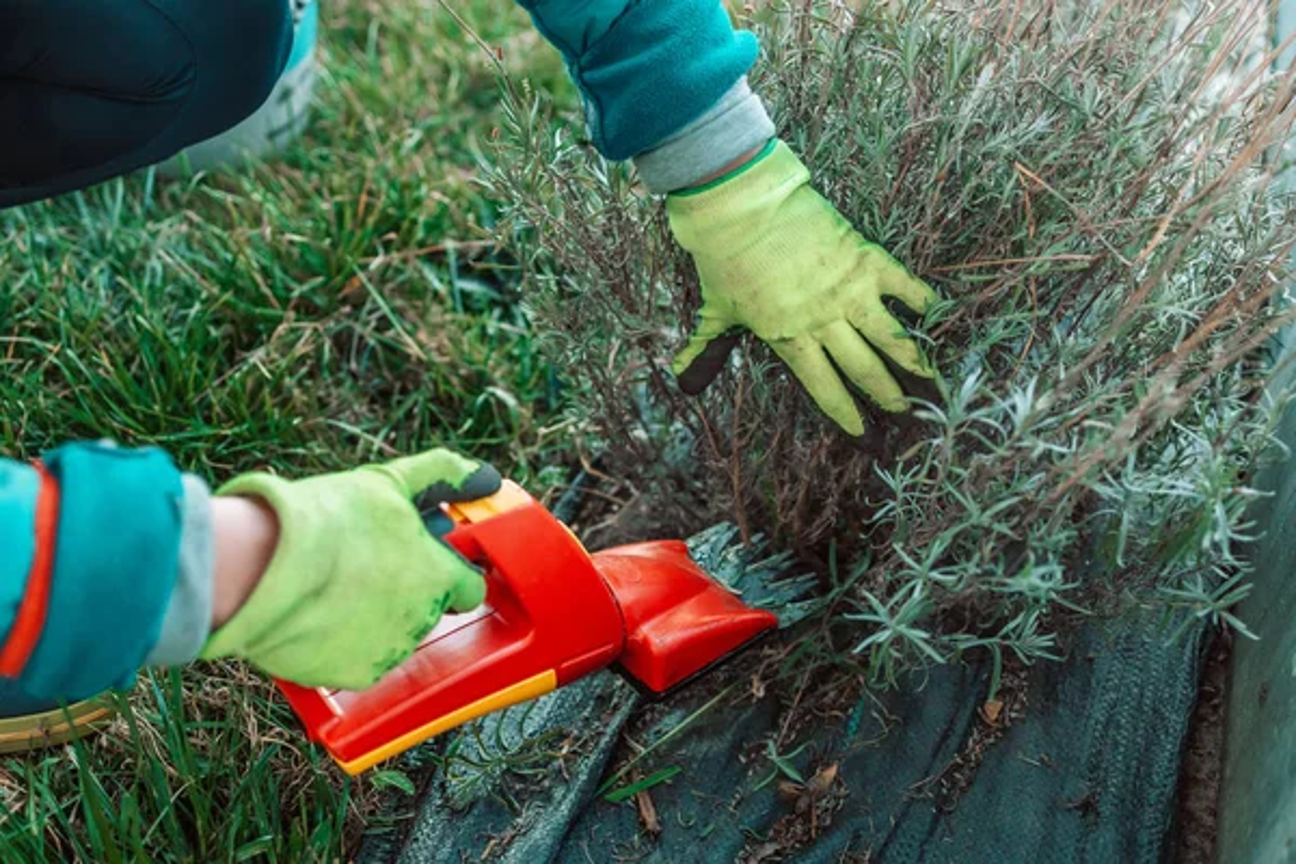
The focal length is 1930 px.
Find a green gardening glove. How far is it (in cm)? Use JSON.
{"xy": [355, 571], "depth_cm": 102.8}
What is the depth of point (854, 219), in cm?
119.3
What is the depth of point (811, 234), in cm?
115.7
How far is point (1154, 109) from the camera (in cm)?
113.0
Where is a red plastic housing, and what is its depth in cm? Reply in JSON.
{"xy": [536, 631], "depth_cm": 114.7}
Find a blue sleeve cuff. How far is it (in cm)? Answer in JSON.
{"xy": [106, 569], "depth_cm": 95.8}
